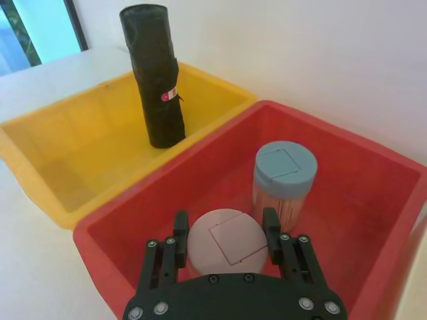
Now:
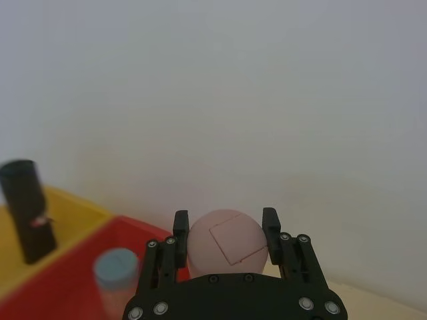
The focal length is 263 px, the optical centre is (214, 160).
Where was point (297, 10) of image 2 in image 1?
out of view
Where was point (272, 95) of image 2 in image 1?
out of view
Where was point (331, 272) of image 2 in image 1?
out of view
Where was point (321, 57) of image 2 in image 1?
out of view
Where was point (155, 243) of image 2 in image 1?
on the gripper
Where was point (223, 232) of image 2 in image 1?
moved
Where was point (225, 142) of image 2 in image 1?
out of view
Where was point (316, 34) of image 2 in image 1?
out of view
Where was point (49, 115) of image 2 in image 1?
out of view
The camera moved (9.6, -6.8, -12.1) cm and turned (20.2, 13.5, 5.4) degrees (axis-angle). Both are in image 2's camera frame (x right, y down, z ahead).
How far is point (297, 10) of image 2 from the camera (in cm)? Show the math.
Match in image 1: out of view, so can't triangulate
Estimated depth ~ 27.4 cm
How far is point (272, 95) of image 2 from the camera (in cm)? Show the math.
Match in image 1: out of view, so can't triangulate
Estimated depth ~ 32.2 cm
